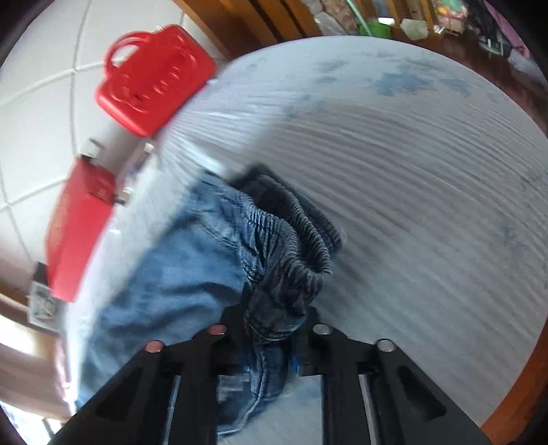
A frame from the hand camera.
The estimated depth of the spot at pixel [201, 282] from the camera is 17.1 centimeters.
The estimated depth of the spot at pixel [418, 114] from the camera is 13.9 centimeters.
The estimated depth of the spot at pixel [203, 338] from the camera is 7.2 centimeters.
